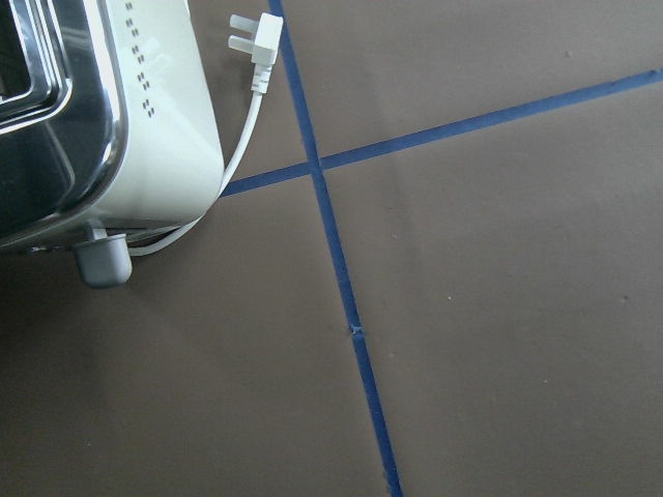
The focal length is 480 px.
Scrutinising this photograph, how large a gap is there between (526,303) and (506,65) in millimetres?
182

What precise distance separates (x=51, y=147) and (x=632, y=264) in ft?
1.263

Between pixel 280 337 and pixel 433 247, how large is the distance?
13.9cm

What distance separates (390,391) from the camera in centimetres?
37.8

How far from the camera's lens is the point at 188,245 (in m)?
0.383

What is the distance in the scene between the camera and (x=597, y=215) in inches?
14.33

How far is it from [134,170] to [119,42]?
5.6 cm

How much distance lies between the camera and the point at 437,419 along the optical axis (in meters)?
0.376

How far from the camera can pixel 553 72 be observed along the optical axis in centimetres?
36.2

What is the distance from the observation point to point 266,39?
1.132ft

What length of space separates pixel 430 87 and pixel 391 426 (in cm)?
26.4

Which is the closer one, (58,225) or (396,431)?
(58,225)

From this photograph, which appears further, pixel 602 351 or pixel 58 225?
pixel 602 351

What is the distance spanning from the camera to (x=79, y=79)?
20.0 centimetres

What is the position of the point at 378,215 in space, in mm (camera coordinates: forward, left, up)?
(373, -36, 28)

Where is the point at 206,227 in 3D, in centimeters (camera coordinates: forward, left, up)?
(38.1, 9.9, 1.9)

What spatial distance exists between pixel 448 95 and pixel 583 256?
0.160 metres

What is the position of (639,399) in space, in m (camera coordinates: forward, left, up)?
(0.367, -0.235, -0.113)

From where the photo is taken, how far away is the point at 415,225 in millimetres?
372

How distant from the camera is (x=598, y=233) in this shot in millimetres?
364

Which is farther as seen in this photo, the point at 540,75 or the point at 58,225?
the point at 540,75
